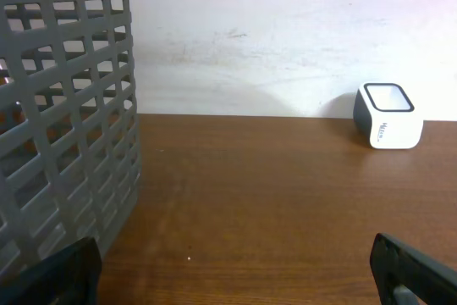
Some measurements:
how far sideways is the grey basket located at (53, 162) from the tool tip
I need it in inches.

4.8 to the left

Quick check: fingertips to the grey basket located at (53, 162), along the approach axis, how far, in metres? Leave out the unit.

0.089

